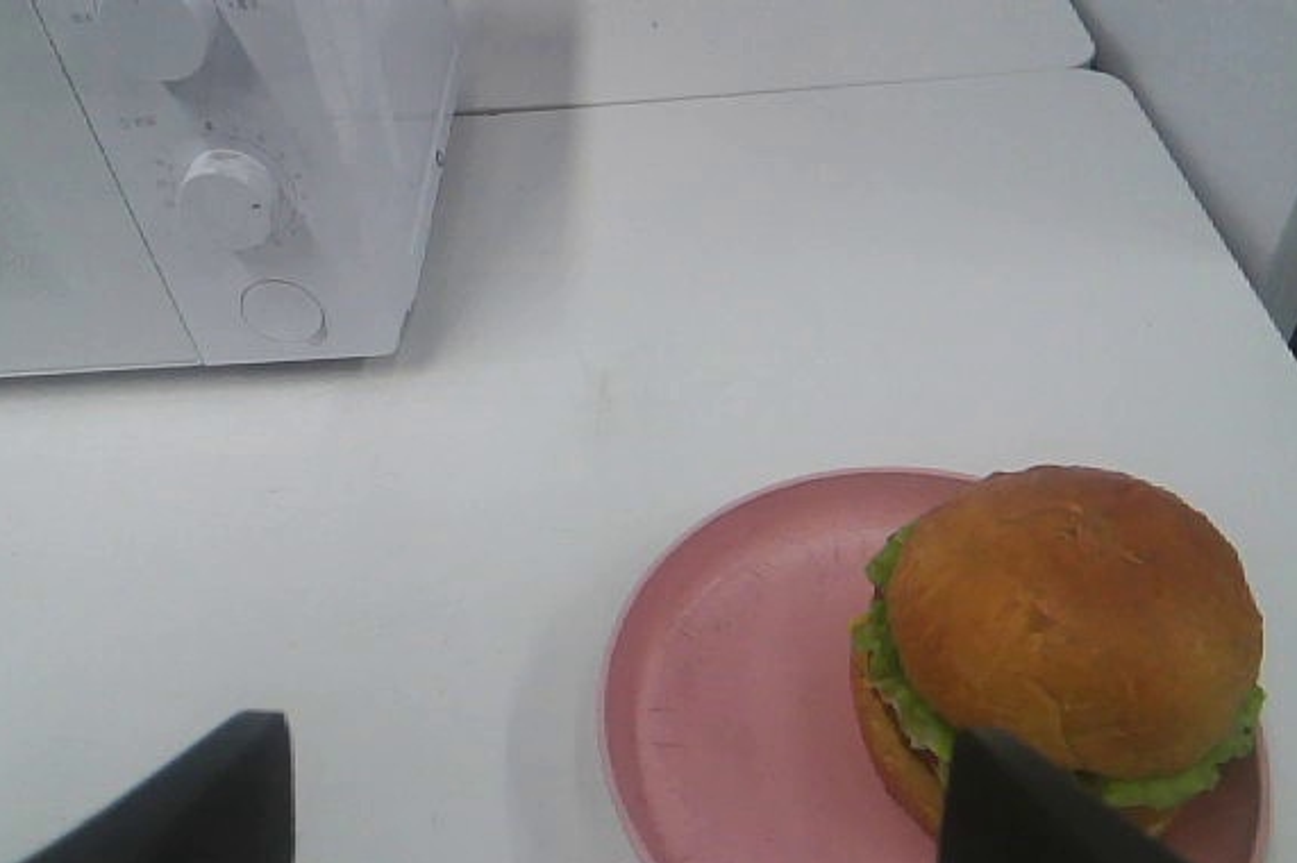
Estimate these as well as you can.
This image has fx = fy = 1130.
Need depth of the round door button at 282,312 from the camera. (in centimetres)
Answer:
Approx. 50.9 centimetres
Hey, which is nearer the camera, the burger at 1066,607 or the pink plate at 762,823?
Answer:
The burger
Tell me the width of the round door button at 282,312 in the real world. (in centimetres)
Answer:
Approx. 3.5 centimetres
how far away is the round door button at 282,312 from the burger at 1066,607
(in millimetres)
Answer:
Approx. 359 millimetres
